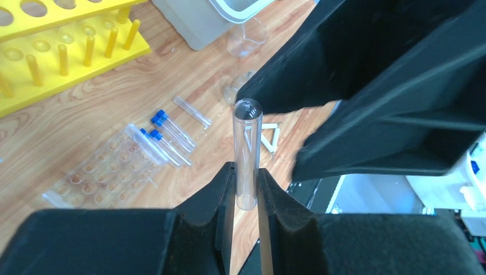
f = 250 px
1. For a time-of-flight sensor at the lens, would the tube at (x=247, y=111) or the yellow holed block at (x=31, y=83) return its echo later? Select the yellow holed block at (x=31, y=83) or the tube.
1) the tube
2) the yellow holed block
2
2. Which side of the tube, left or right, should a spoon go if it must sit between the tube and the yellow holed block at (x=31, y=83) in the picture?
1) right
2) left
2
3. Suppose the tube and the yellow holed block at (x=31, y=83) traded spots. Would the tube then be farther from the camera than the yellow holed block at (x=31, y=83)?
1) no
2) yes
2
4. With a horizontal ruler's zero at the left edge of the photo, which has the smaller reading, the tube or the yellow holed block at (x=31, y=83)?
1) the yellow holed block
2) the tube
1
